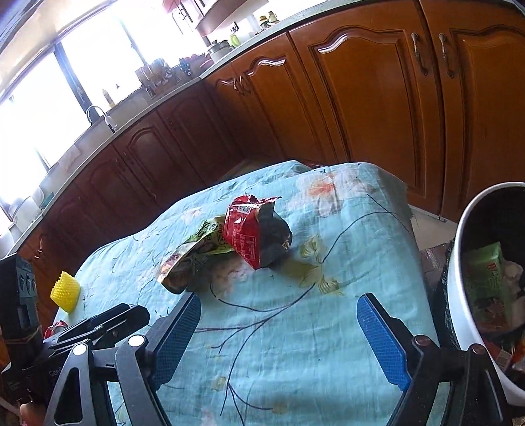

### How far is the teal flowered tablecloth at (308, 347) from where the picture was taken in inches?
approx. 5 in

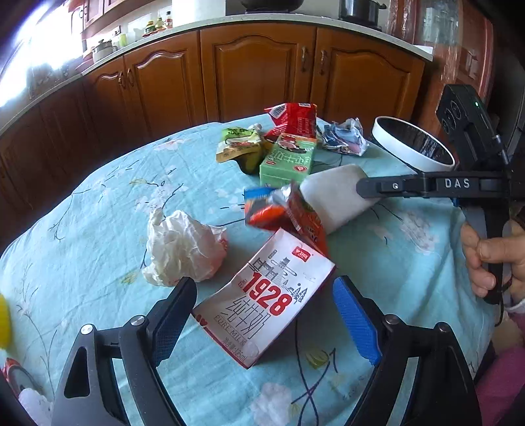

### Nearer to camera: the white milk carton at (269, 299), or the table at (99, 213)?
the white milk carton

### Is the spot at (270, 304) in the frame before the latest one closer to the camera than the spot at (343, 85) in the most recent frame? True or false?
true

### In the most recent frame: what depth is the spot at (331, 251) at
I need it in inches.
approx. 7 in

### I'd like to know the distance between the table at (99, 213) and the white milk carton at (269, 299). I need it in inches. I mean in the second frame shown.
approx. 11 in

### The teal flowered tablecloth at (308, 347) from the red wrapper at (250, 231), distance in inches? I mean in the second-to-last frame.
approx. 4 in

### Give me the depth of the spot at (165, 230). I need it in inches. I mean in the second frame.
approx. 5 in

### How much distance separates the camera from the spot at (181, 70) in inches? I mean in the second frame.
approx. 26 in

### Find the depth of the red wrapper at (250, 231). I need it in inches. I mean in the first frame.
approx. 8 in

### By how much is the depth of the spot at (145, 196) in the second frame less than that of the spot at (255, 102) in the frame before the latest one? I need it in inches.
32 in

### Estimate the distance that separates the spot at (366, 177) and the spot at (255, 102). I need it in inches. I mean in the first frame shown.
approx. 38 in

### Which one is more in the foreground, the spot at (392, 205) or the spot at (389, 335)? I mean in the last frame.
the spot at (389, 335)

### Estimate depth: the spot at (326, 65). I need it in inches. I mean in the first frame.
approx. 23 in

